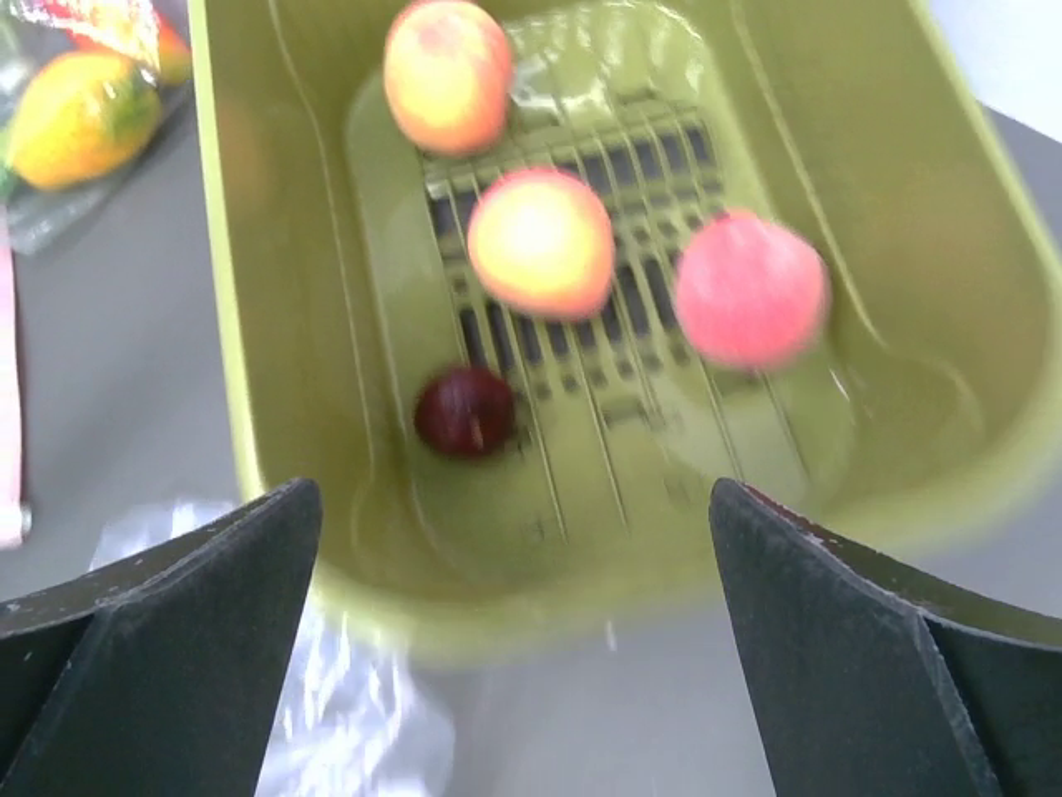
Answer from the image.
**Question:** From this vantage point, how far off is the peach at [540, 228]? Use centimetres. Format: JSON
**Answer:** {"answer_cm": 31.2}

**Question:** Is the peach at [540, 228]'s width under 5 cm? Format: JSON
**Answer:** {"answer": false}

